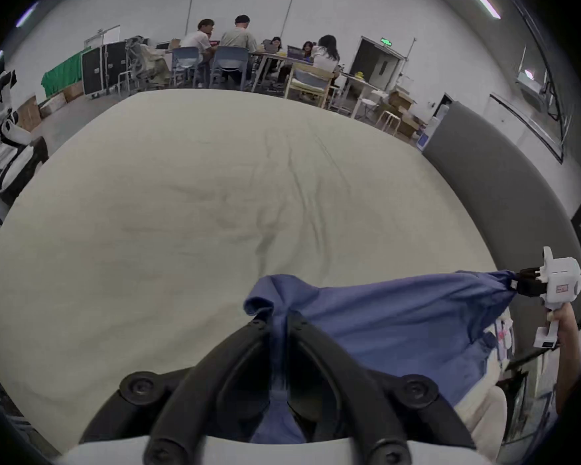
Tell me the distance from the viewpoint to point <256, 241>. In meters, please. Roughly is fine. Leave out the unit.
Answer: 0.30
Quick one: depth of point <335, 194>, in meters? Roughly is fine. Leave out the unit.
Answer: 0.43
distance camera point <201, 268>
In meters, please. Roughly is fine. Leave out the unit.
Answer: 0.24
